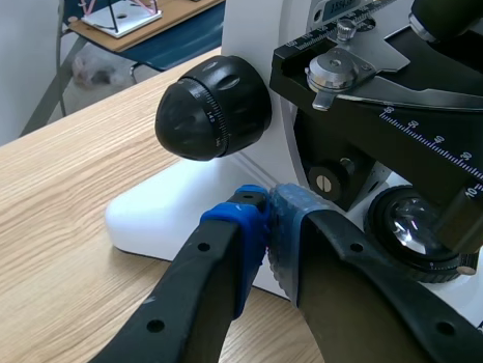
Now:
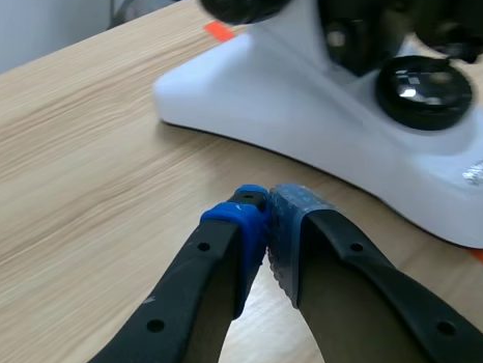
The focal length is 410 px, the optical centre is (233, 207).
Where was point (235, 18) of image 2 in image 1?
[203, 155]
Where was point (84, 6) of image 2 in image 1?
[28, 59]
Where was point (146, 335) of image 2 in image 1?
on the gripper
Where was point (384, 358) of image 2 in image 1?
on the gripper
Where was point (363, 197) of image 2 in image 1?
hidden
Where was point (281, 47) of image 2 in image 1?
[254, 170]
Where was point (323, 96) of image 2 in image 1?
hidden
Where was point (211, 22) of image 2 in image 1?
hidden
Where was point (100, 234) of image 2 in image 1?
out of view
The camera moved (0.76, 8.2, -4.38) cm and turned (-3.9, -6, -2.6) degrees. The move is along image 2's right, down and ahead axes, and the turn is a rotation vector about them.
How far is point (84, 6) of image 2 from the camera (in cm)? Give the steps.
Match in image 1: (28, 59)
Lens distortion: small
With the camera's turn undone = (28, 59) rotated by (3.9, 6, 2.6) degrees = (82, 26)
Parallax in y = 26 - 6 = 20 px
Pixels from centre = 26 - 207 = -181 px
Depth = (focal length × move down - pixels from centre × move ahead) / parallax = (410 × 8.2 - (-181) × (-4.38)) / 20 = (3362 - 792.78) / 20 = 2569.22 / 20 = 128.5 cm
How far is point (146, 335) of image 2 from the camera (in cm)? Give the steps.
Match in image 1: it moves with the camera, so can't triangulate
Depth by eye ≈ 6.8 cm
